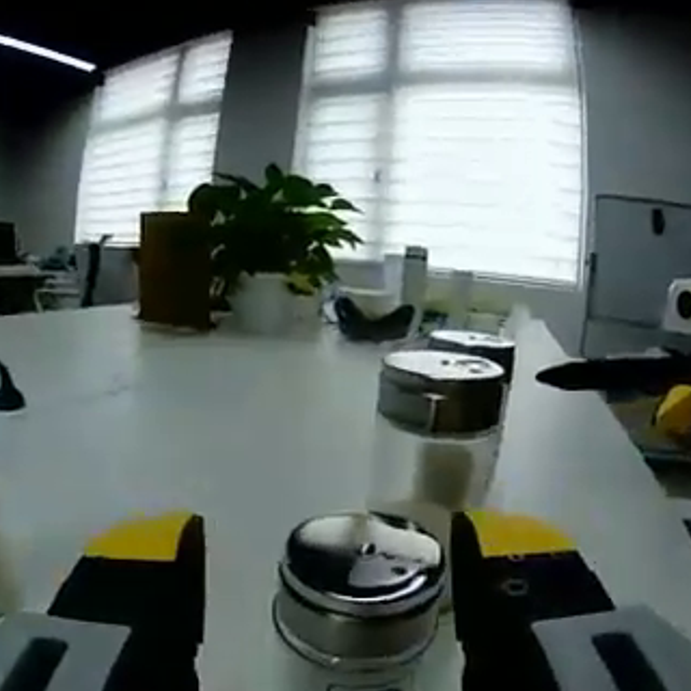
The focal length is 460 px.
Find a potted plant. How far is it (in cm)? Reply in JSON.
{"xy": [277, 229], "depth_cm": 93.8}
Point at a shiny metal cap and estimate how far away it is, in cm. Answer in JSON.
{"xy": [435, 391], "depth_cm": 17.4}
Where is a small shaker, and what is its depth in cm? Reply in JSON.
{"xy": [363, 575], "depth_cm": 9.7}
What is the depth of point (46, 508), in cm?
23.0
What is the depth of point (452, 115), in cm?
241.2
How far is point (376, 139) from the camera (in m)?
2.63
